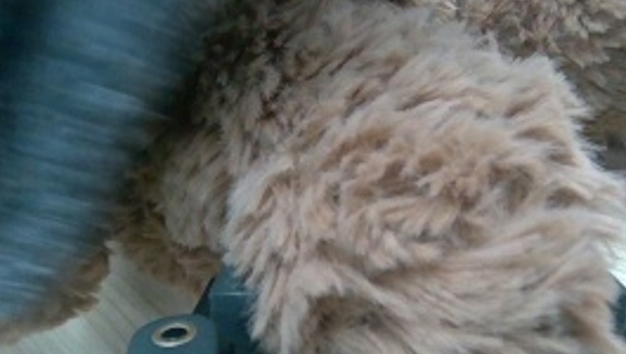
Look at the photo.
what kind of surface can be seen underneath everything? it's a pale, light-coloured surface that looks a bit like wood.
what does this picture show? it's a close-up of something covered in shaggy tan fur, probably a stuffed toy, with a blurry blue-grey shape beside it.
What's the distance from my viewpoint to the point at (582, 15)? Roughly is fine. 5 in.
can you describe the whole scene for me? fluffy light brown fur, like a plush toy's, fills most of the view. a blurry blue-grey shape covers the left side, and a dark piece with a metal-rimmed hole sits at the bottom. a bit of pale surface shows at the lower left.
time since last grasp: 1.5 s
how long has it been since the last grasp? 1.5 seconds
